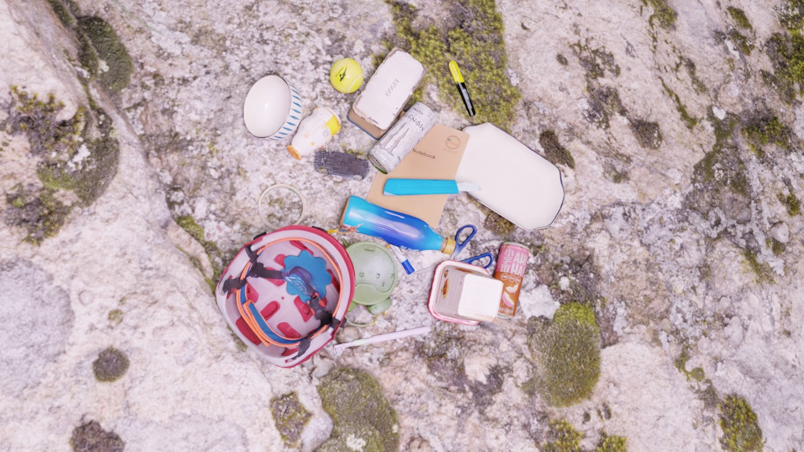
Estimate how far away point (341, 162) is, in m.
1.079
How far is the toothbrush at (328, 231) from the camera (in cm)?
106.2
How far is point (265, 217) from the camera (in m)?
1.054
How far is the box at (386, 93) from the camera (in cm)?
112.7
